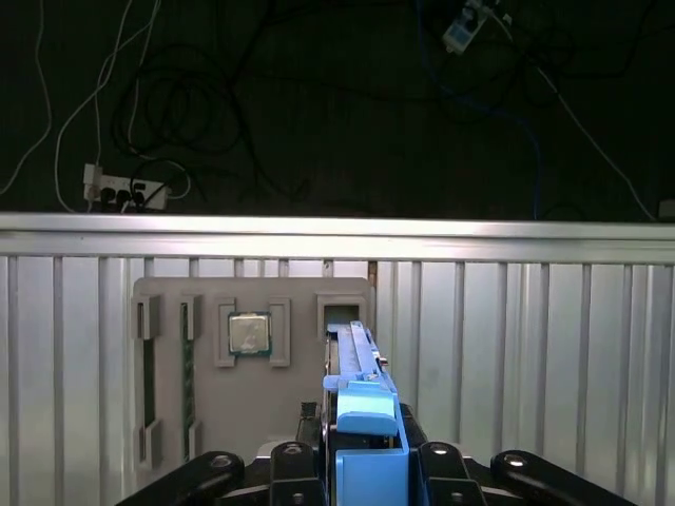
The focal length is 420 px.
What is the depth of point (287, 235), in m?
0.37
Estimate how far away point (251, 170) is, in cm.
119.0
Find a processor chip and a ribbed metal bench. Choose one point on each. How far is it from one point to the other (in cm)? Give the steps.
Processor chip: pixel (249, 334), depth ≈ 35.2 cm
Ribbed metal bench: pixel (527, 336), depth ≈ 38.4 cm
Difference across the image ≈ 25.0 cm
Depth difference = 38.4 - 35.2 = 3.2 cm
Distance = √(difference across the image² + depth difference²) = √(25.0² + 3.2²) = 25.2 cm
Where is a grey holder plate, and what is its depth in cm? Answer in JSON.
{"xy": [200, 423], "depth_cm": 36.3}
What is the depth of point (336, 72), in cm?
119.4
